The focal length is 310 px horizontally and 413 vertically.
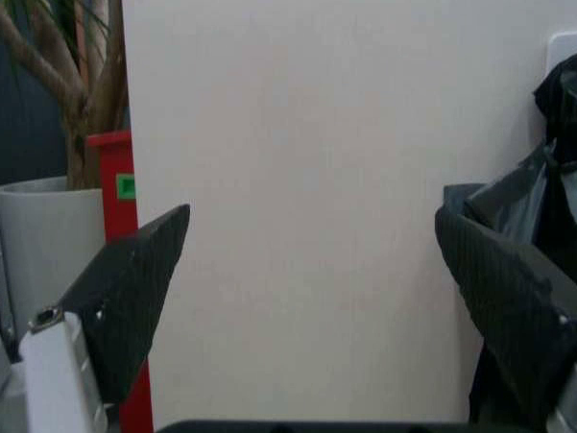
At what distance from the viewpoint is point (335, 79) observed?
1.427ft

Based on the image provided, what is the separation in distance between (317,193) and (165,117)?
9.67 inches

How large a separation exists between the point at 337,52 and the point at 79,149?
744 mm

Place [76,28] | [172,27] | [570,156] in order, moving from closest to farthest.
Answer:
[570,156]
[172,27]
[76,28]

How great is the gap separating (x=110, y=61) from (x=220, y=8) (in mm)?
513

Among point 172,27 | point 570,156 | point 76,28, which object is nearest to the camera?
point 570,156

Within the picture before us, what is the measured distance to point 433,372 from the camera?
18.35 inches

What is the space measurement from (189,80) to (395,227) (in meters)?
0.341

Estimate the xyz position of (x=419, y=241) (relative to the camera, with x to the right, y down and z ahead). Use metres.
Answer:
(0.188, 0.027, 0.447)

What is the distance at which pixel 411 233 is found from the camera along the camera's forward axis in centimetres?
44.7

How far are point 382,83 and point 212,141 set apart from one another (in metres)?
0.252

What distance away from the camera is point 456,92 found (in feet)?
1.370

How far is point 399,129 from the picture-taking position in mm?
433

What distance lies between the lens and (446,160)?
0.430m

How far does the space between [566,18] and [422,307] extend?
33.0cm

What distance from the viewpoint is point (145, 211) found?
0.495 metres

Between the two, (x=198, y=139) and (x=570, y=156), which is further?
(x=198, y=139)

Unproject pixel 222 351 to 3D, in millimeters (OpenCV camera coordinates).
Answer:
(-106, 165, 506)

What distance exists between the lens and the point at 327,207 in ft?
1.503

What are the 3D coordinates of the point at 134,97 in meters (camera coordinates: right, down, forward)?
(-0.234, -0.137, 0.474)

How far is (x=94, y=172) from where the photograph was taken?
0.829 m

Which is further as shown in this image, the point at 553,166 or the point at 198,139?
the point at 198,139
